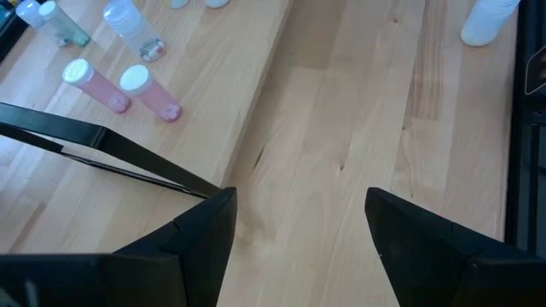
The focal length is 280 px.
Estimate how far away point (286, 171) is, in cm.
29.1
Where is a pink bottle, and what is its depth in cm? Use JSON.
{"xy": [80, 76], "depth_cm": 24.9}
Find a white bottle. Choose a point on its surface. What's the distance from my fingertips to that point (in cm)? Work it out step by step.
Where the fingertips would meet: at (301, 204), depth ≈ 11.0 cm
White bottle: at (124, 17), depth ≈ 27.3 cm
Ahead = object depth - fingertip depth = 27.3 - 11.0 = 16.3 cm
Right of the fingertips ≈ -16.2 cm
Down from the fingertips ≈ -15.8 cm
Total distance = √(ahead² + right² + down²) = √(16.3² + (-16.2)² + (-15.8)²) = 27.9 cm
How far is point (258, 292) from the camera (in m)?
0.253
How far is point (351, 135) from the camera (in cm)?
29.2
